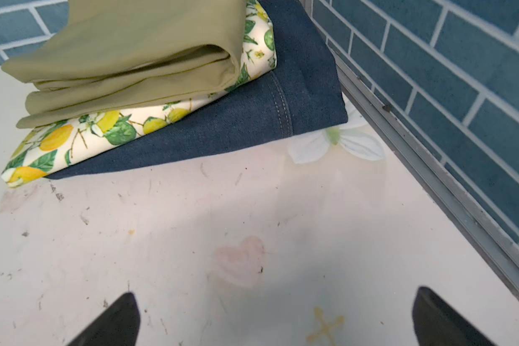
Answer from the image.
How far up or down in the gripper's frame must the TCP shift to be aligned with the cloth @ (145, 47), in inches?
up by 2.1in

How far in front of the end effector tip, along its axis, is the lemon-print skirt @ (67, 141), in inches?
4.6in

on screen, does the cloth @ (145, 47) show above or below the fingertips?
above

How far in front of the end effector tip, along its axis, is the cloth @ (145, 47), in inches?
5.3in

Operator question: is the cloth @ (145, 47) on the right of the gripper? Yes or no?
no

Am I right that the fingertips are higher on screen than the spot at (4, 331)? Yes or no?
yes

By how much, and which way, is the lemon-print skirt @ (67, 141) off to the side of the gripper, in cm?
left by 14.5cm

